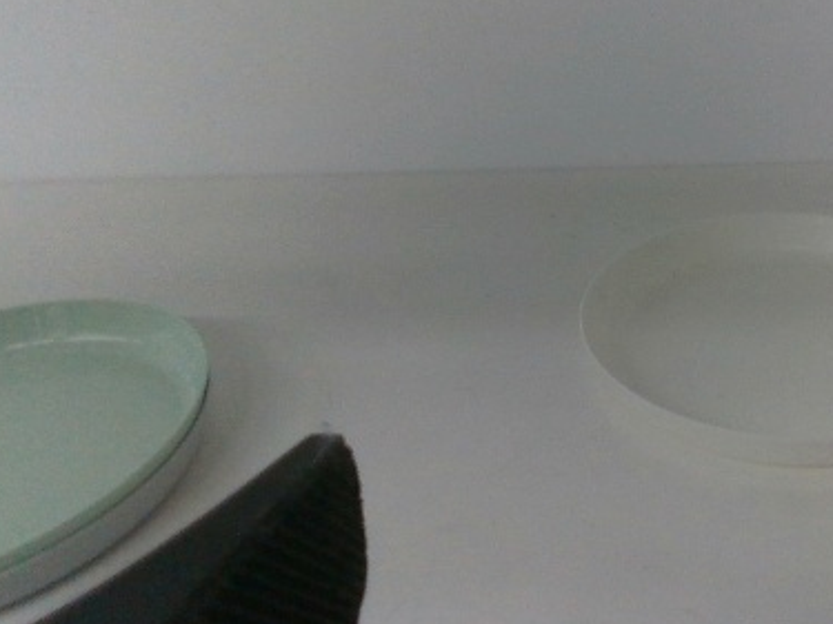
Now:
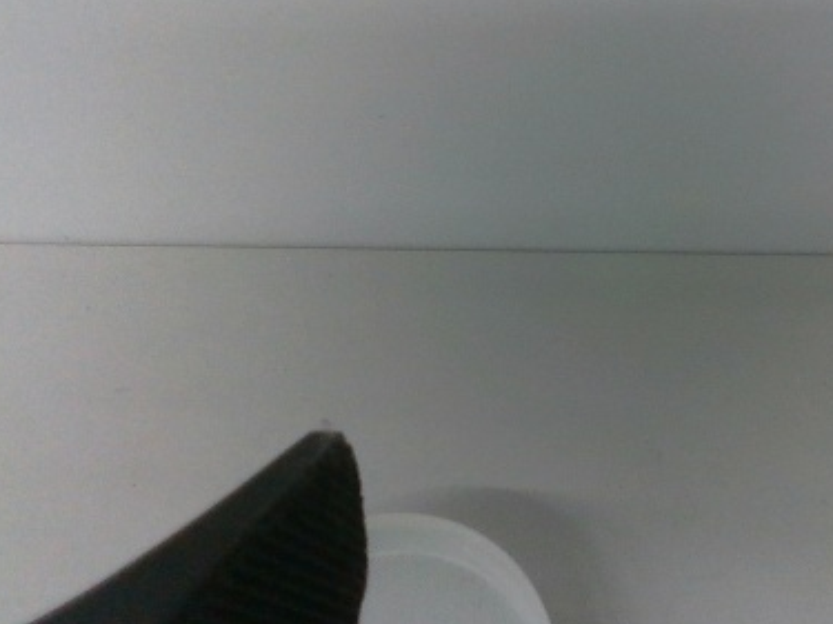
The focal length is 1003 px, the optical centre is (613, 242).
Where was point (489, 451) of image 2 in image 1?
[139, 284]
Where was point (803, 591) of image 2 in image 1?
[450, 342]
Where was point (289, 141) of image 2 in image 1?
out of view
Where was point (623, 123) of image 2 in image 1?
[313, 2]
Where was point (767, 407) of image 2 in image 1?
[434, 243]
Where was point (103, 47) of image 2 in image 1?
out of view
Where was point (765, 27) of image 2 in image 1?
out of view
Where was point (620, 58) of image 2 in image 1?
out of view
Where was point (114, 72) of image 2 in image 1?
out of view
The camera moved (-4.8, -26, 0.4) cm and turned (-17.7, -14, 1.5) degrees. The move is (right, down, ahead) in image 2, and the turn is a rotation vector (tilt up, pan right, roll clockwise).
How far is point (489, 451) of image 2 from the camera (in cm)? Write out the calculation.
Same point in image 1: (139, 284)
Lens distortion: small
With the camera's turn undone = (139, 284) rotated by (17.7, 14, -1.5) degrees = (401, -16)
Shift in y = -16 - 451 = -467 px
Pixels from centre = -16 - 242 = -258 px
Depth = (focal length * move down - pixels from centre * move ahead) / shift = (1003 * (-26) - (-258) * 0.4) / (-467) = (-26078 - (-103.2)) / (-467) = -25974.8 / (-467) = 55.6 cm
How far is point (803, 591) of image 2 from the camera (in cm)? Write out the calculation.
Same point in image 1: (450, 342)
Lens distortion: small
With the camera's turn undone = (450, 342) rotated by (17.7, 14, -1.5) degrees = (697, 29)
Shift in y = 29 - 591 = -562 px
Pixels from centre = 29 - 242 = -213 px
Depth = (focal length * move down - pixels from centre * move ahead) / shift = (1003 * (-26) - (-213) * 0.4) / (-562) = (-26078 - (-85.2)) / (-562) = -25992.8 / (-562) = 46.3 cm
